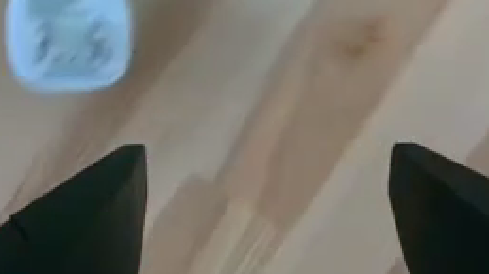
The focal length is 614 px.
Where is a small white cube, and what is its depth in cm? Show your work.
Pixel: (67, 34)
Edge pixels: (4, 31), (131, 31)
Apparent span = 131 - 4 = 127 px
Physical span: about 3.0 cm
Depth = focal length * physical span / apparent span = 614 * 3.0 / 127 = 14.5 cm
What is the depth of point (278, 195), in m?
0.209
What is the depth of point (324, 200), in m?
0.213
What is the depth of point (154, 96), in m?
0.193
